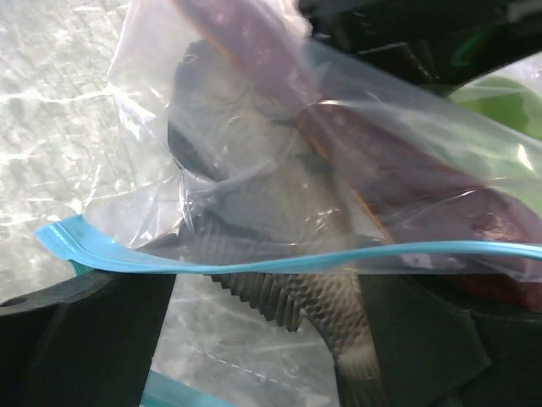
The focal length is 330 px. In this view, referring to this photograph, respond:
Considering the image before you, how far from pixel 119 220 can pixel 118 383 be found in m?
0.11

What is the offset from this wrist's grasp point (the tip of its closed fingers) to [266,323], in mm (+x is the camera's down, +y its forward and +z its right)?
(44, 20, -1)

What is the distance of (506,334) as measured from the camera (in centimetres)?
5.1

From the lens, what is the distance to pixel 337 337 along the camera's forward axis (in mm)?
144

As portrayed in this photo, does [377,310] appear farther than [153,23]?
No

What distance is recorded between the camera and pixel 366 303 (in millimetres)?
135

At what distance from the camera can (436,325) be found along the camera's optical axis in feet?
0.24

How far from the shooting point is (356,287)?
0.14 meters

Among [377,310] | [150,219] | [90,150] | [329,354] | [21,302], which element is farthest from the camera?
[90,150]

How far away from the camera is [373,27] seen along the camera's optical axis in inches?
3.11

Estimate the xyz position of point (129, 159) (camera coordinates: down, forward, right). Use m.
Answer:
(-0.025, 0.201, -0.089)

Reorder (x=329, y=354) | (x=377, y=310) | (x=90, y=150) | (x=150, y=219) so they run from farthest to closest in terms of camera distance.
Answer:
(x=90, y=150) → (x=150, y=219) → (x=329, y=354) → (x=377, y=310)

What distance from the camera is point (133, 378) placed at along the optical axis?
0.346 feet

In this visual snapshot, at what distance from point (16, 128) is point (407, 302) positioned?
0.839 ft

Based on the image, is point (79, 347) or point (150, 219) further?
point (150, 219)

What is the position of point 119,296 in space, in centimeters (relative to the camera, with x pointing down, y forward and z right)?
(2.8, 9.6, -4.6)

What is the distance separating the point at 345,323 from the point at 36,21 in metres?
0.29

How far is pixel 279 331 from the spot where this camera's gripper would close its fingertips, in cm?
5.1

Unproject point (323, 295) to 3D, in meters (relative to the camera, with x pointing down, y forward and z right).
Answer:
(0.041, 0.145, 0.020)

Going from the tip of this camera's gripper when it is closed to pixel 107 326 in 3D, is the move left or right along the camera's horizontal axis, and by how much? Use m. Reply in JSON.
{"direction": "left", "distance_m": 0.041}

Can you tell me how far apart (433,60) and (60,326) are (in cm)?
11.2

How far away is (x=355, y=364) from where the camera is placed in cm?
14.0

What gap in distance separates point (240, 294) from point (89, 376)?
8.7 centimetres

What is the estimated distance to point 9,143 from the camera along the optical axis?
216 mm

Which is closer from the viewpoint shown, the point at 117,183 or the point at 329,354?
the point at 329,354

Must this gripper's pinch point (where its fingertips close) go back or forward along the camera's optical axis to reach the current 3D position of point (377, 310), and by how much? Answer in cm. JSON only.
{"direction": "back", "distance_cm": 3.0}

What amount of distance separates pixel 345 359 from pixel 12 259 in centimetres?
19.9
